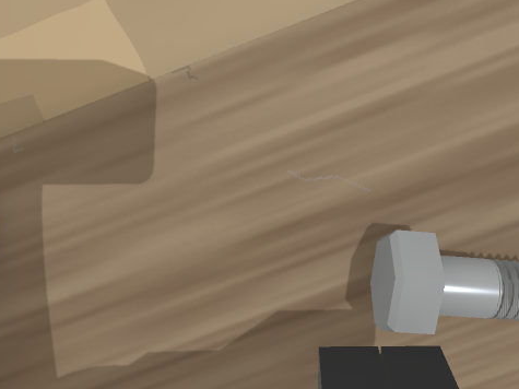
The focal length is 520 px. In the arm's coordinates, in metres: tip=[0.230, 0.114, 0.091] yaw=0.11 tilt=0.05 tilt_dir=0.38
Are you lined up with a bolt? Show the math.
Bolt: at (468, 286)
Going straight down, the gripper lands at: (357, 304)
Gap right in the image ~ 0.024 m
Gap up in the image ~ 0.014 m
Image right, in the arm's axes = (cos(yaw), sin(yaw)) = (cos(0.11), sin(0.11)) = (0.994, 0.110)
Image up, in the arm's axes = (-sin(yaw), cos(yaw)) = (-0.110, 0.994)
Move = gap right * image right + gap up * image up = 0.024 * (0.994, 0.110) + 0.014 * (-0.110, 0.994) = (0.022, 0.017) m
New position = tip + move = (0.230, 0.114) + (0.022, 0.017) = (0.252, 0.131) m
Length of the move = sqrt(0.022**2 + 0.017**2) = 0.028 m
Lined up (within 0.02 m)? 0.028 >= 0.02, so no
